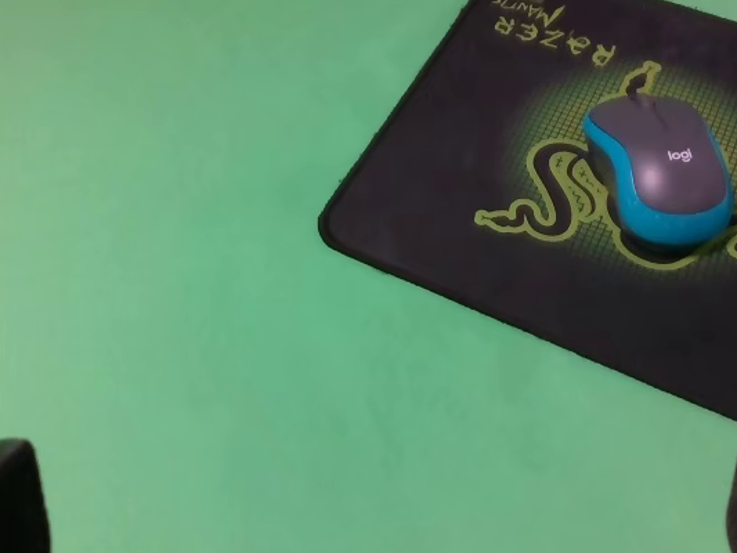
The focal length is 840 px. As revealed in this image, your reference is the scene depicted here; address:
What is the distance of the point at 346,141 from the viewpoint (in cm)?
46.8

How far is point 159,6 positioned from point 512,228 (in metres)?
0.27

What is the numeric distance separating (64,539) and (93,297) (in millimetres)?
119

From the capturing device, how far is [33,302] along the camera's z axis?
0.41 meters

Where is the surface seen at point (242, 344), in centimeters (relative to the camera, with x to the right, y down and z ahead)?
(-6.0, 3.3, 40.0)

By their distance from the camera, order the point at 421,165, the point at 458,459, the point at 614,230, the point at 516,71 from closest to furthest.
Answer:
the point at 458,459 < the point at 614,230 < the point at 421,165 < the point at 516,71

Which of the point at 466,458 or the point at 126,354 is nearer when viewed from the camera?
the point at 466,458

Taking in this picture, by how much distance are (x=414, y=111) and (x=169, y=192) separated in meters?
0.14

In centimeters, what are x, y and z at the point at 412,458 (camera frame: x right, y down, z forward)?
(1.9, 8.0, 36.9)

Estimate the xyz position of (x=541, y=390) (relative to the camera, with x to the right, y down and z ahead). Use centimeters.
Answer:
(7.9, 5.2, 38.5)

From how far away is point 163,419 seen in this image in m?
0.38

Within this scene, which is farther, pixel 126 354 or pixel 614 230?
pixel 614 230

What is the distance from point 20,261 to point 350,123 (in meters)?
0.19

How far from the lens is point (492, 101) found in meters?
0.48

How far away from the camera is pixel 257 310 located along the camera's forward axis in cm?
41.0

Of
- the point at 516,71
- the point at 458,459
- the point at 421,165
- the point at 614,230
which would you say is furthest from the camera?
the point at 516,71

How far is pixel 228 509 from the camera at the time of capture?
35.7cm

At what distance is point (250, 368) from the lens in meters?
0.39

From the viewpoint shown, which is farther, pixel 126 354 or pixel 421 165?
pixel 421 165

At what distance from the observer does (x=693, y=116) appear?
425 millimetres

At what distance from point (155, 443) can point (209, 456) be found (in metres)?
0.03

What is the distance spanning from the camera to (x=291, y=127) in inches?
18.66

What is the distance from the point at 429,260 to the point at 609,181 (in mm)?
101
